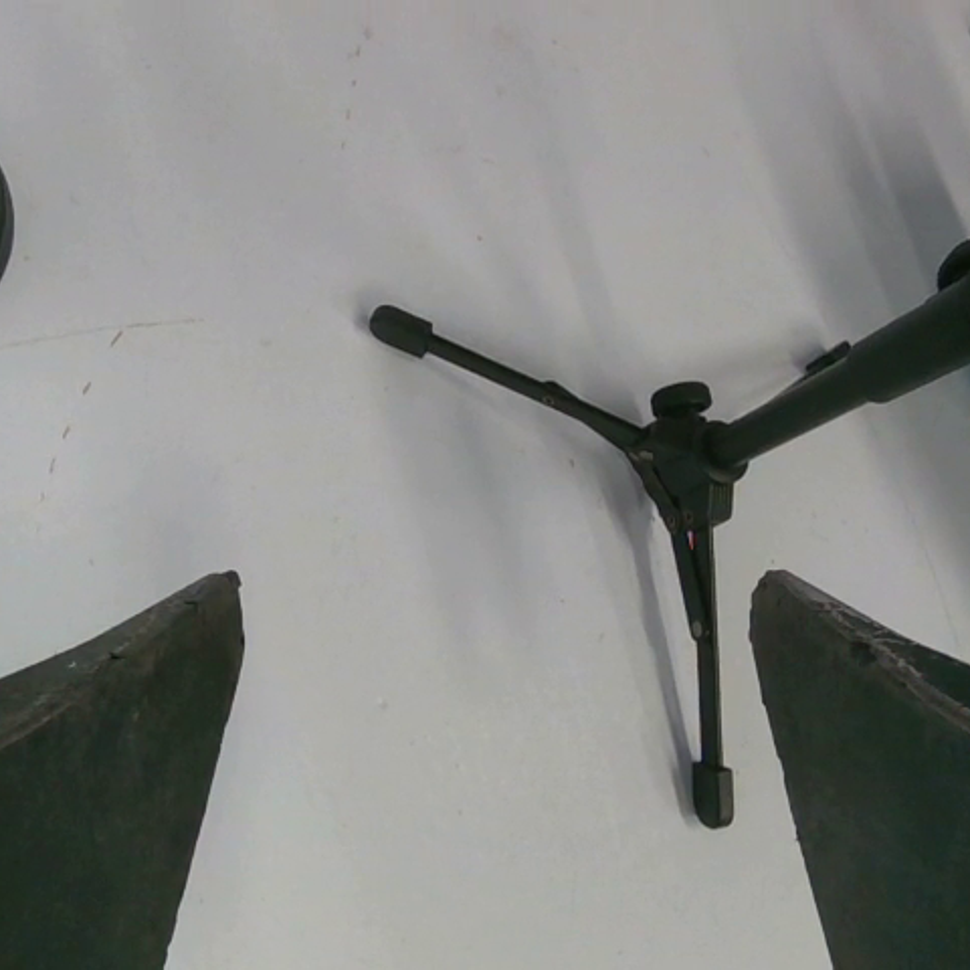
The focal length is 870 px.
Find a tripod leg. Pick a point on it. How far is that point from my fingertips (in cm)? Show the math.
Where the fingertips would meet: at (496, 597), depth ≈ 14.9 cm
Tripod leg: at (401, 328), depth ≈ 30.3 cm
Forward = object depth − fingertip depth = 30.3 − 14.9 = 15.4 cm
Right of the fingertips ≈ -3.5 cm
Down from the fingertips ≈ -7.4 cm
Straight-line distance = √(forward² + right² + down²) = √(15.4² + (-3.5)² + (-7.4)²) = 17.4 cm
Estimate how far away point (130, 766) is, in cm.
10.5
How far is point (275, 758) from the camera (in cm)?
26.0
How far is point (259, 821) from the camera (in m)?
0.254
